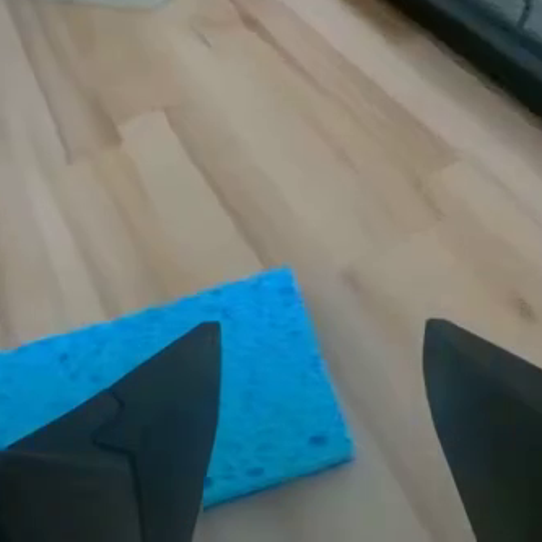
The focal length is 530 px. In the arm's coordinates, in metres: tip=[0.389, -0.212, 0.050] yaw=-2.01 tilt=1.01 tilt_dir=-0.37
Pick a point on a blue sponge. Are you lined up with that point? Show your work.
Blue sponge: at (284, 437)
Spot straight below the gripper: (332, 417)
Gap right in the image: about -0.014 m
Gap up in the image: about -0.005 m
Image right, in the arm's axes = (cos(yaw), sin(yaw)) = (cos(-2.01), sin(-2.01)) = (-0.425, -0.905)
Image up, in the arm's axes = (-sin(yaw), cos(yaw)) = (0.905, -0.425)
Move = gap right * image right + gap up * image up = -0.014 * (-0.425, -0.905) + (-0.005) * (0.905, -0.425) = (0.001, 0.015) m
New position = tip + move = (0.389, -0.212) + (0.001, 0.015) = (0.390, -0.197) m
Length of the move = sqrt(0.001^2 + 0.015^2) = 0.015 m
Lined up (within 0.02 m)? 0.015 < 0.02, so yes
